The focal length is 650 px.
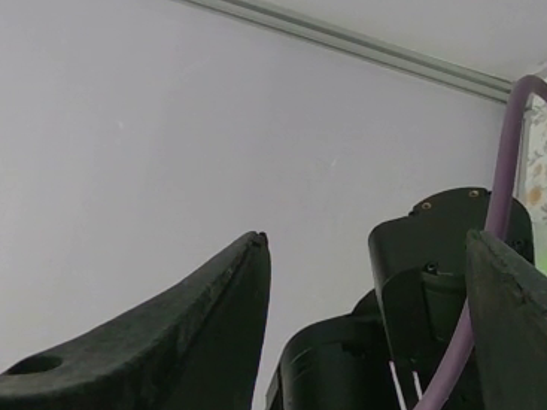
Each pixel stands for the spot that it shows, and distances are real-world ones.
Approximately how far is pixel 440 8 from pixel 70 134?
52.6cm

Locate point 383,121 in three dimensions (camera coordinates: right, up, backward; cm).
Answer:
(17.5, 13.1, -99.5)

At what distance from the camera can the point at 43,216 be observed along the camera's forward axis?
2.873 ft

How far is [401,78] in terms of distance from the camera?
1010mm

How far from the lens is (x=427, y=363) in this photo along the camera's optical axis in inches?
10.88

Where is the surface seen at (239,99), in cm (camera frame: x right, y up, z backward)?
(-4.6, 15.5, -95.0)

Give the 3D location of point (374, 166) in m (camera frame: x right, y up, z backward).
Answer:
(0.158, 0.060, -0.980)

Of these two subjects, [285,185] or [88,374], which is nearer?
[88,374]

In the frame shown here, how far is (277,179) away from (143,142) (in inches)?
7.55

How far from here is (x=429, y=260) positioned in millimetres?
256

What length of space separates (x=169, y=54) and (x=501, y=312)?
0.882m

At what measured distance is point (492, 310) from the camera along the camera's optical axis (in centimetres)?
11.4

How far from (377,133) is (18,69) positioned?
508 millimetres

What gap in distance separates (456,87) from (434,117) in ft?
0.222

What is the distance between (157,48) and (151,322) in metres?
0.884

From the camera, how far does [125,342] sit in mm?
88

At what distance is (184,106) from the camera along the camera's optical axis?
3.058ft

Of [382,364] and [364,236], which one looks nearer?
[382,364]

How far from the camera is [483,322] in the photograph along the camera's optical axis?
0.124 m

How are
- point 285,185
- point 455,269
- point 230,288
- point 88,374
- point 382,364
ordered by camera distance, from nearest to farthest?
point 88,374, point 230,288, point 455,269, point 382,364, point 285,185

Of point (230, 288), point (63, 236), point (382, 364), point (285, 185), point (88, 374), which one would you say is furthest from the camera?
point (285, 185)

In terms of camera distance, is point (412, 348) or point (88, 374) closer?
point (88, 374)

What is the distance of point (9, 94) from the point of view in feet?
2.911
